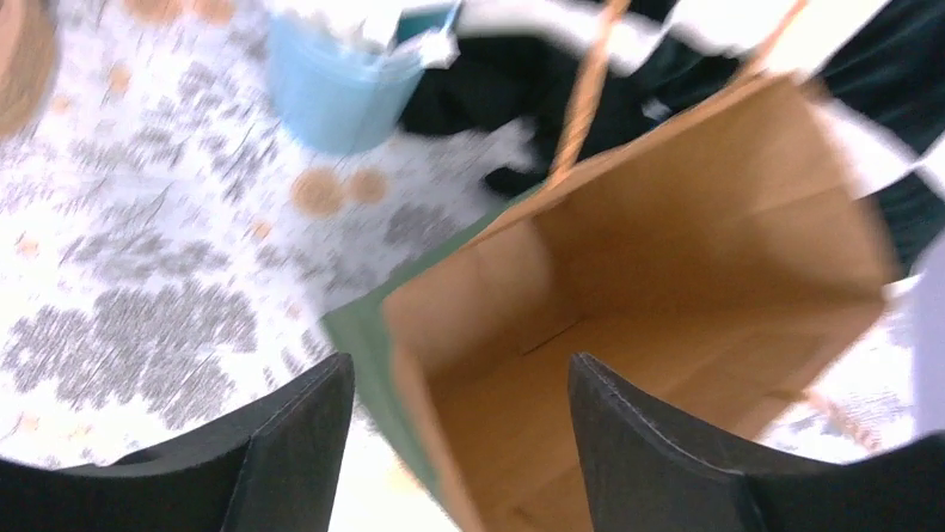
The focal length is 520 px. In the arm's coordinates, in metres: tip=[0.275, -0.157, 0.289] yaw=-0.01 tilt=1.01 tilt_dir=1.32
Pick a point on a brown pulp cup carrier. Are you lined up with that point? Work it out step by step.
Brown pulp cup carrier: at (8, 44)
Where the gripper would land, going straight down: (342, 347)
Error right in the image ~ -0.197 m
Error up in the image ~ 0.171 m
Image right, in the arm's axes = (cos(yaw), sin(yaw)) = (cos(-0.01), sin(-0.01)) = (1.000, -0.010)
Image up, in the arm's axes = (-sin(yaw), cos(yaw)) = (0.010, 1.000)
Move = error right * image right + error up * image up = -0.197 * (1.000, -0.010) + 0.171 * (0.010, 1.000) = (-0.195, 0.173) m
Target = tip + move = (0.275, -0.157) + (-0.195, 0.173) = (0.080, 0.016) m
Distance to move = sqrt((-0.195)**2 + 0.173**2) = 0.261 m
Lined up (within 0.02 m)? 0.261 >= 0.02, so no
